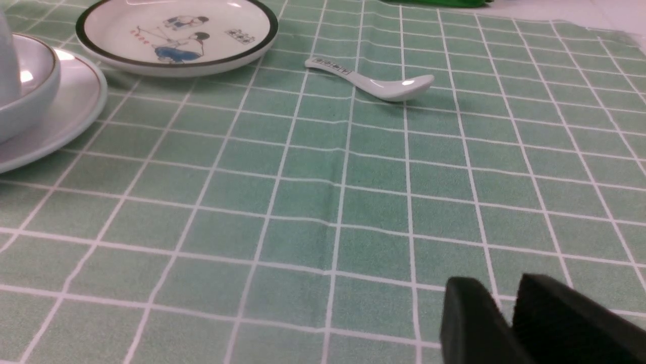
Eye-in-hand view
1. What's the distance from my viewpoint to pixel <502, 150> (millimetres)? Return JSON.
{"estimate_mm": 380}
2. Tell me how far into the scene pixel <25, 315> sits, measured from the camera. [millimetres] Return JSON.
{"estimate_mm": 237}
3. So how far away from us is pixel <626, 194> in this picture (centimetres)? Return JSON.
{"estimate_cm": 35.1}
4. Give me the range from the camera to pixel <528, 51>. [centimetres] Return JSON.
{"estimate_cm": 52.3}
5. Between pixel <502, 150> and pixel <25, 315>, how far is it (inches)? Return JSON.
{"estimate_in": 13.6}
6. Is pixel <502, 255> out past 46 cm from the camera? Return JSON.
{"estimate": false}
